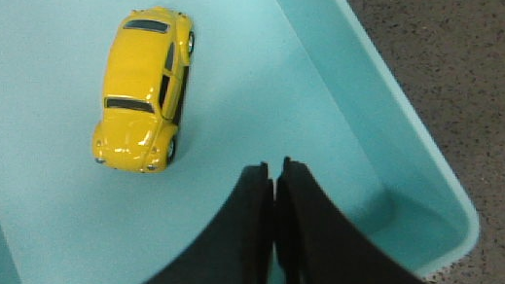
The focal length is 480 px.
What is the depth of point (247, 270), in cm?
7.2
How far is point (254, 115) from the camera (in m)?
0.302
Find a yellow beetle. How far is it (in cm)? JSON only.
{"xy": [133, 138], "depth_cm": 27.7}
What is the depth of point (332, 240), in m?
0.082
